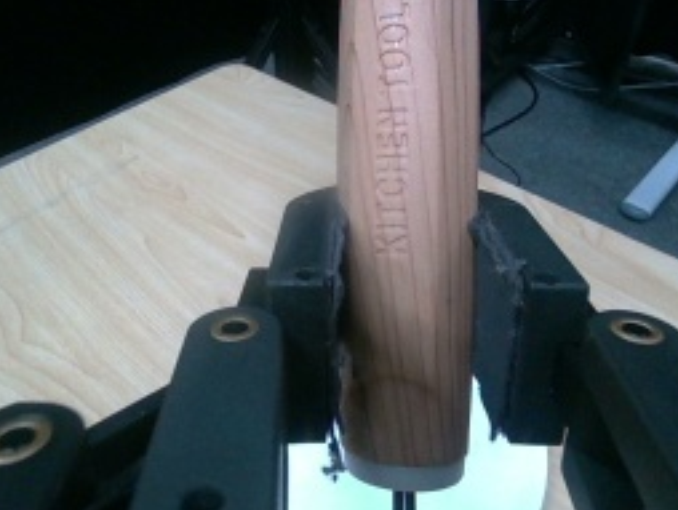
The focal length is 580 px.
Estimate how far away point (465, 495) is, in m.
0.29
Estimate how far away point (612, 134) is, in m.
1.68
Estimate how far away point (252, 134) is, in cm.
55.9
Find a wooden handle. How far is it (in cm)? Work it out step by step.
Position in the image: (409, 6)
Edges: (340, 192), (473, 192)
Size in the image = 473 − 340 = 133 px
Physical size ≈ 2.1 cm
Depth = focal length × physical size ÷ size in the image = 580 × 2.1 ÷ 133 = 9.2 cm
